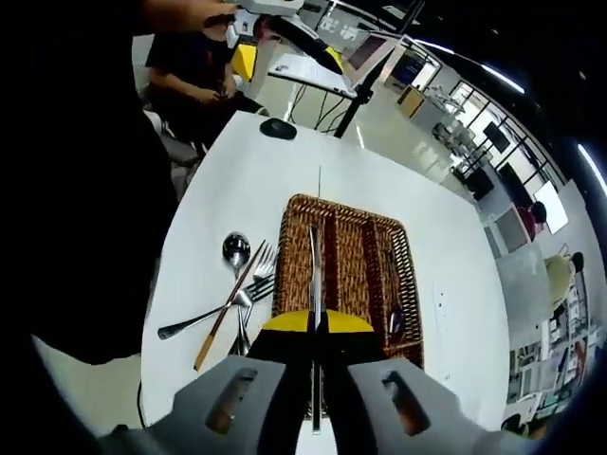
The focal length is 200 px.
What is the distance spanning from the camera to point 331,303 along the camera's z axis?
284mm

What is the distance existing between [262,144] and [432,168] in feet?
11.379

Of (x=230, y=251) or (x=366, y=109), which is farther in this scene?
(x=366, y=109)

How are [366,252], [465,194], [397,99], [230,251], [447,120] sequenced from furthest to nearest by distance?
[397,99]
[447,120]
[465,194]
[366,252]
[230,251]

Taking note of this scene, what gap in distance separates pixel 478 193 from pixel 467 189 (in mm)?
326

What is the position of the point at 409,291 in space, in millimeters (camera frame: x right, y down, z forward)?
(184, 139, 344)

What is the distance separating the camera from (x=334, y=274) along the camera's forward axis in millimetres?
304

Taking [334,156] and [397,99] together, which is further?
[397,99]

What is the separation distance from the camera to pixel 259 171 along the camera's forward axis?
16.05 inches

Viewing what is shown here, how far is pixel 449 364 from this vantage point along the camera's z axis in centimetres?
31.0

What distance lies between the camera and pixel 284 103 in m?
2.264

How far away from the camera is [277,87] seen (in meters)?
2.494

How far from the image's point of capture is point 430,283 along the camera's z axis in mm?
419

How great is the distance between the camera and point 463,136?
402.1 centimetres

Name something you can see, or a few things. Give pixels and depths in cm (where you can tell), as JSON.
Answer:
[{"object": "knife", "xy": [314, 284]}, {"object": "basket", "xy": [410, 274], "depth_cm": 35.4}]

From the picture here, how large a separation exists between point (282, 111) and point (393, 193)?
211.0 cm

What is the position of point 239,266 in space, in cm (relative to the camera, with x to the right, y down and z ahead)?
(-11.5, 7.0, 28.1)

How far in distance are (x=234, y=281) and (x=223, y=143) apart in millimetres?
322
